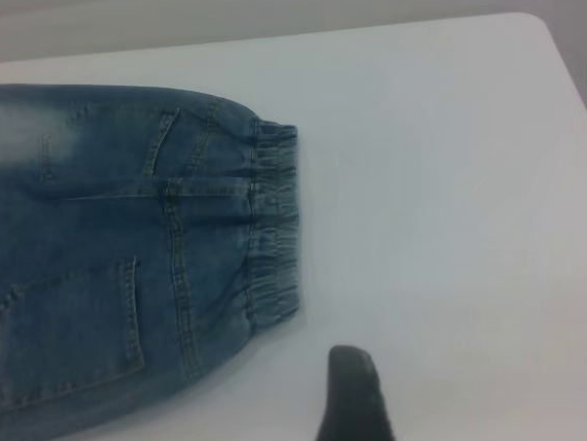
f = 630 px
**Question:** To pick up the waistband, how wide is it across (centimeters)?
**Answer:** 3.9

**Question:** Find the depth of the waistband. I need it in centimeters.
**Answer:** 53.8

